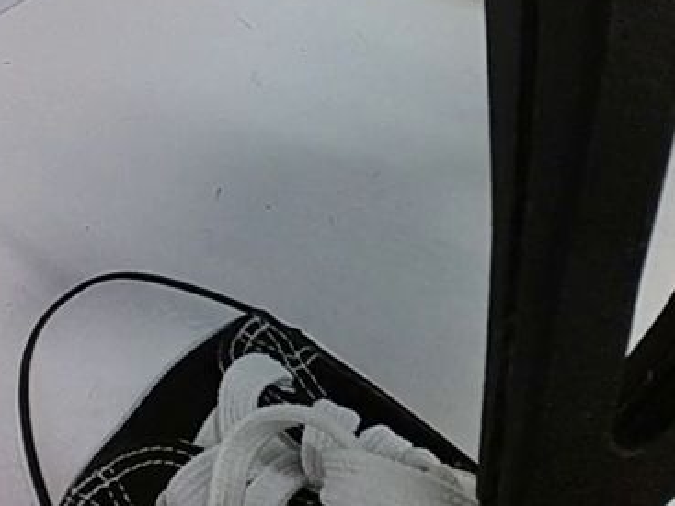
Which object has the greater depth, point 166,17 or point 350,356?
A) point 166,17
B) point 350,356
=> A
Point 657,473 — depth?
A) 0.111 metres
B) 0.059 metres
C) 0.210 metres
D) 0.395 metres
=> B
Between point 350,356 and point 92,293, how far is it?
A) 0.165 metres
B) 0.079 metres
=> B
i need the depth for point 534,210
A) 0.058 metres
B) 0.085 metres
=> A
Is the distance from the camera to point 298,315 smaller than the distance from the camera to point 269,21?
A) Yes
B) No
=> A
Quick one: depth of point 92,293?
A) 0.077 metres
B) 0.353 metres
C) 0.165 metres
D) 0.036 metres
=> C
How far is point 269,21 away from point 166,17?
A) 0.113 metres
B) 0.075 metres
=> B
